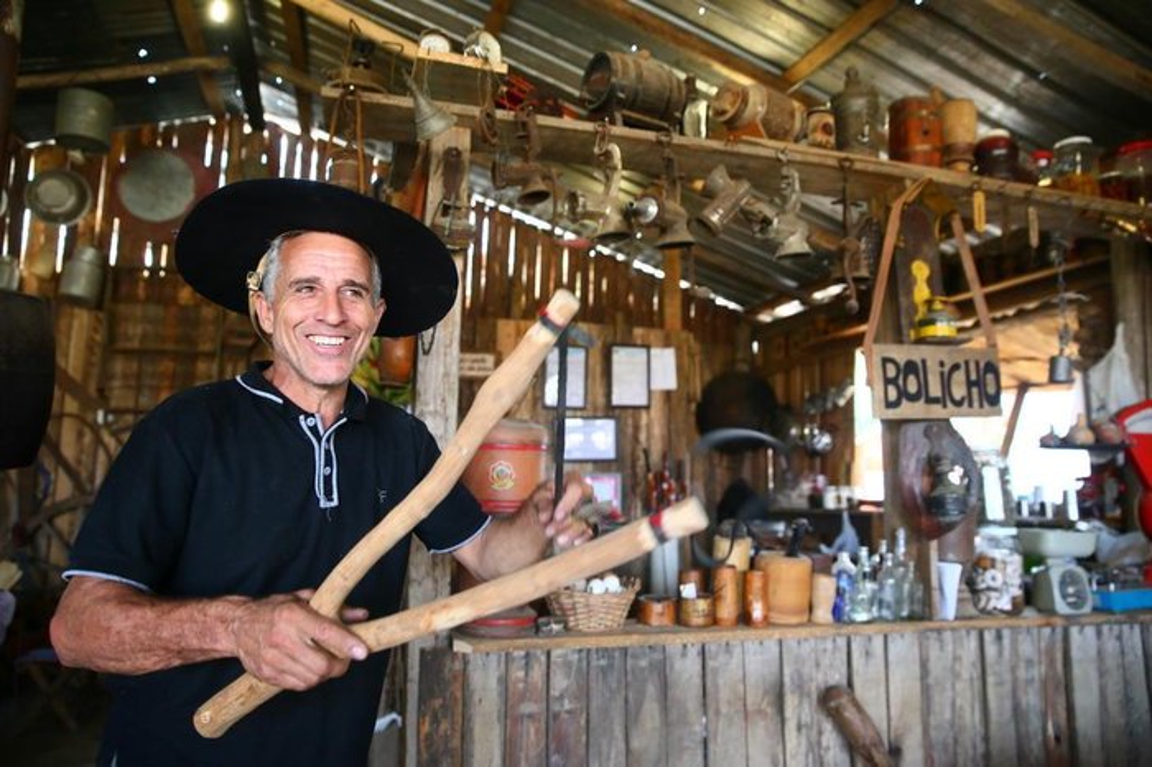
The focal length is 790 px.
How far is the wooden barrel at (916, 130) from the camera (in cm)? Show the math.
Edge pixels: (915, 95), (916, 164)
Actual size ~ 34.9 cm
Size in pixels = sqrt((916 - 915)**2 + (164 - 95)**2) = 69 px
Depth = focal length * actual size / size in pixels = 790 * 34.9 / 69 = 399.6 cm
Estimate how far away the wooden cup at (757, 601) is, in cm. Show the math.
Edge pixels: (754, 569), (757, 627)
Actual size ~ 24.6 cm
Size in pixels = sqrt((757 - 754)**2 + (627 - 569)**2) = 58 px
Depth = focal length * actual size / size in pixels = 790 * 24.6 / 58 = 335.1 cm
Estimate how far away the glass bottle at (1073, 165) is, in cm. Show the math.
Edge pixels: (1077, 135), (1077, 192)
Actual size ~ 31.2 cm
Size in pixels = 192 - 135 = 57 px
Depth = focal length * actual size / size in pixels = 790 * 31.2 / 57 = 432.4 cm
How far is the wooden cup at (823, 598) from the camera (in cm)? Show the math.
Edge pixels: (824, 573), (822, 624)
Actual size ~ 22.3 cm
Size in pixels = sqrt((824 - 822)**2 + (624 - 573)**2) = 51 px
Depth = focal length * actual size / size in pixels = 790 * 22.3 / 51 = 345.4 cm
